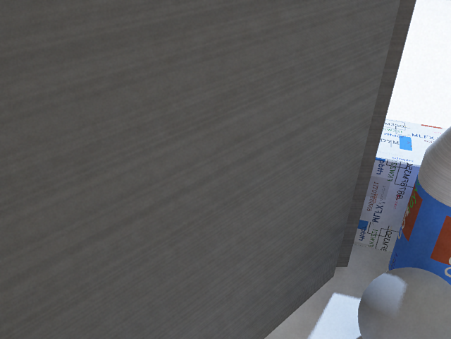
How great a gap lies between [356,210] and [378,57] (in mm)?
106

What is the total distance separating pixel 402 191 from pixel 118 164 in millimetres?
234

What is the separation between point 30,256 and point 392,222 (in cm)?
26.6

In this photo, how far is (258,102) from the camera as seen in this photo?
0.581ft

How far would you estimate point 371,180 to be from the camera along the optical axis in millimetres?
321

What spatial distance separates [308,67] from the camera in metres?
0.191

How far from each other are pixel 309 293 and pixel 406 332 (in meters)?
0.078

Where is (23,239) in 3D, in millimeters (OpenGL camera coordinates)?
(-53, -18, -126)

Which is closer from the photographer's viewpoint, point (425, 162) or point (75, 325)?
point (75, 325)

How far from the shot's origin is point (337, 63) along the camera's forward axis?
0.679 feet

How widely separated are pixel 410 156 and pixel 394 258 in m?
0.068

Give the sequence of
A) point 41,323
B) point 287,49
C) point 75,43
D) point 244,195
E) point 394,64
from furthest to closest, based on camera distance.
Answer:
1. point 394,64
2. point 244,195
3. point 287,49
4. point 41,323
5. point 75,43

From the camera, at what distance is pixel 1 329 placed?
0.437 feet

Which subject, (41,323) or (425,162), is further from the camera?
(425,162)

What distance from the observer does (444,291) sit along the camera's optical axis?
0.245 meters

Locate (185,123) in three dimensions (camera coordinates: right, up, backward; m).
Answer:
(-0.013, 0.015, -0.153)

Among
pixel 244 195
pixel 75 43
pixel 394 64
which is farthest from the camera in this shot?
pixel 394 64

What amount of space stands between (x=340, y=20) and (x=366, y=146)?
101 mm

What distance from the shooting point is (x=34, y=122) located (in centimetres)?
11.4

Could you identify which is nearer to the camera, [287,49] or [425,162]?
[287,49]

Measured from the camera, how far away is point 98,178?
0.445 feet

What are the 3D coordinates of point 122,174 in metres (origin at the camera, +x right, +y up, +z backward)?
(-0.031, -0.002, -0.142)

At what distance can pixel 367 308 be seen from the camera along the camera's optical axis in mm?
255
